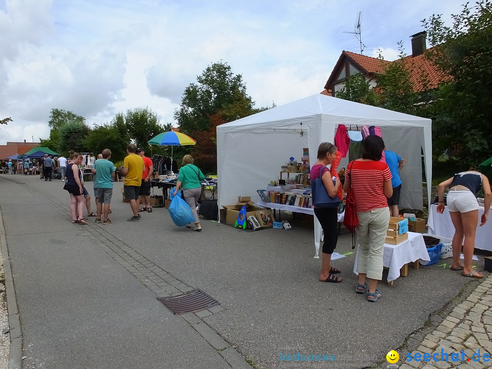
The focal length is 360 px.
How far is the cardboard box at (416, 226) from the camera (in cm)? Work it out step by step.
Edge pixels: (408, 225), (425, 225)
True size ≈ 35.8 cm
Size in pixels = 425 - 408 = 17 px
Depth = focal length × true size / size in pixels = 360 × 35.8 / 17 = 758.1 cm
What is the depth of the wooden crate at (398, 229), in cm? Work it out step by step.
Edge pixels: (396, 217), (396, 244)
True size ≈ 34.8 cm
Size in pixels = 244 - 217 = 27 px
Depth = focal length × true size / size in pixels = 360 × 34.8 / 27 = 464.0 cm
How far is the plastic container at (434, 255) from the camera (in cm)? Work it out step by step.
Edge pixels: (441, 242), (425, 265)
True size ≈ 40.7 cm
Size in pixels = √((441 - 425)² + (265 - 242)²) = 28 px
Depth = focal length × true size / size in pixels = 360 × 40.7 / 28 = 523.3 cm
